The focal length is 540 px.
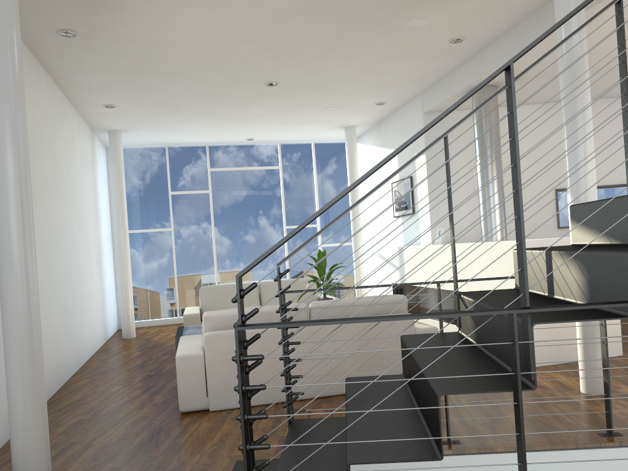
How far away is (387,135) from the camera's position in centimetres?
660

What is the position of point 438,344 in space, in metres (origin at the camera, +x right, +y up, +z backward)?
(0.47, -0.36, -2.03)

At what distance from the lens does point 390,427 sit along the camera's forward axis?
5.41ft

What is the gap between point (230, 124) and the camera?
6382 millimetres

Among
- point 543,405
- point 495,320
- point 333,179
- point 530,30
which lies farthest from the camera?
point 333,179

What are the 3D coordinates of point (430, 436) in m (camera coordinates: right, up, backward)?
(0.33, -0.53, -1.54)

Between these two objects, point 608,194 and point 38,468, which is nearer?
point 38,468

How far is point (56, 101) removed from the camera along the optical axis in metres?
4.51

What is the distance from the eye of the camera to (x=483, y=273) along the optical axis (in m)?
4.07

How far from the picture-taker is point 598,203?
2.01 metres

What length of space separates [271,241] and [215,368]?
185 inches

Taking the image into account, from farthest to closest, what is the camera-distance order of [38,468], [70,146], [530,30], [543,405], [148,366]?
1. [70,146]
2. [148,366]
3. [530,30]
4. [543,405]
5. [38,468]

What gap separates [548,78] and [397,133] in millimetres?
1961

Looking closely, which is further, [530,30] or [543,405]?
[530,30]

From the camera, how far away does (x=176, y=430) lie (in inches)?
110

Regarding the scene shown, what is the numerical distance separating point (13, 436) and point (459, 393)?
1.91 meters

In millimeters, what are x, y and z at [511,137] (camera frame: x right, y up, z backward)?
(509, 289, -1404)

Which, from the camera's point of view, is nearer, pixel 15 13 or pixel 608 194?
pixel 15 13

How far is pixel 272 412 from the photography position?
3.01 meters

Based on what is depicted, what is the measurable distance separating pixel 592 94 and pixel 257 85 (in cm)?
325

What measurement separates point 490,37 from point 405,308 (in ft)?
7.40

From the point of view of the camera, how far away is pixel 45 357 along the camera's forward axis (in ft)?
11.9

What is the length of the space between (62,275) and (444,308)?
3185 mm
